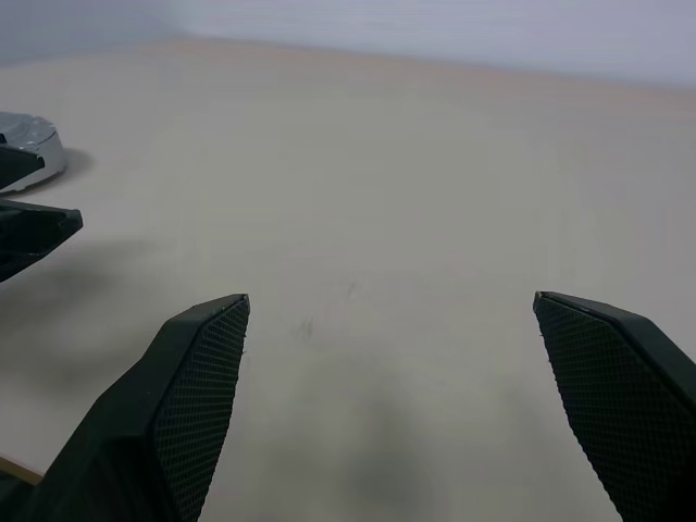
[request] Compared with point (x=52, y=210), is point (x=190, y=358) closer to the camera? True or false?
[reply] True
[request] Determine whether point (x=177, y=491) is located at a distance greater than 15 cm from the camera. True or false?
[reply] False
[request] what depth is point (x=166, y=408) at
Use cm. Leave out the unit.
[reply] 6.1
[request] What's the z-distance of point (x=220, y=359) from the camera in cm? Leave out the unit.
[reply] 8.4
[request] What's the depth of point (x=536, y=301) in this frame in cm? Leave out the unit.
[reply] 9.7
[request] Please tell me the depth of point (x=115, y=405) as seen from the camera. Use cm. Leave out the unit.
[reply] 6.1
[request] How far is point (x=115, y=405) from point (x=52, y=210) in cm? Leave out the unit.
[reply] 11.7
